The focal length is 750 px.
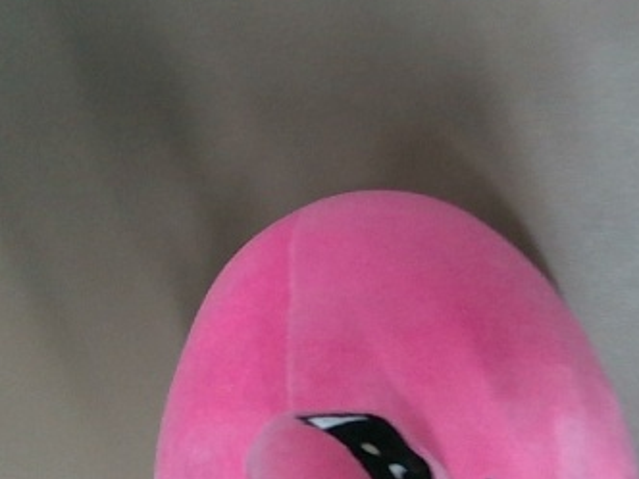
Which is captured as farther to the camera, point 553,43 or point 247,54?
point 247,54

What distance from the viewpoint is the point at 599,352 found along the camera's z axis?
0.29m

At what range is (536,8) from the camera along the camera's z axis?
0.28 metres

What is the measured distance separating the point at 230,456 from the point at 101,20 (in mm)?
213

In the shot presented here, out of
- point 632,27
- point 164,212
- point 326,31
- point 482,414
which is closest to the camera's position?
point 482,414

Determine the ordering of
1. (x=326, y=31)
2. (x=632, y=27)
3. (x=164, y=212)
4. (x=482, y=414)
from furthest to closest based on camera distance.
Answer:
(x=164, y=212)
(x=326, y=31)
(x=632, y=27)
(x=482, y=414)

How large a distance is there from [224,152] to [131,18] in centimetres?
6.8

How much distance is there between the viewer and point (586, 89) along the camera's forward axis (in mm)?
276

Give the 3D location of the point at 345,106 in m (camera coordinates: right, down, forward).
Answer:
(0.011, -0.054, 0.302)

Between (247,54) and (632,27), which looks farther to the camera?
(247,54)

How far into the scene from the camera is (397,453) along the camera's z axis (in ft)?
0.54

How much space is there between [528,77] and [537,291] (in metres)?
0.09

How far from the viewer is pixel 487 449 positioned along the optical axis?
7.44 inches

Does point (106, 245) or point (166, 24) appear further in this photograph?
point (106, 245)

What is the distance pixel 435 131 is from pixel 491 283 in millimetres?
95

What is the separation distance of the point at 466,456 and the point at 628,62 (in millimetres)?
167

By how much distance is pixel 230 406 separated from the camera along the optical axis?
194 millimetres

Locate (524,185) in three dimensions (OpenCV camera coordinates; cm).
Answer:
(8.1, -2.1, 28.8)

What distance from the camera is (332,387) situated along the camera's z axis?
18.4 cm

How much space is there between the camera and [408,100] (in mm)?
295

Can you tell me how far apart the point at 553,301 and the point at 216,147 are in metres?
0.16

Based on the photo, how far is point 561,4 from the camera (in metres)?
0.27

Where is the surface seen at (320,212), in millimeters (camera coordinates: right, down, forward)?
(1, -8, 235)
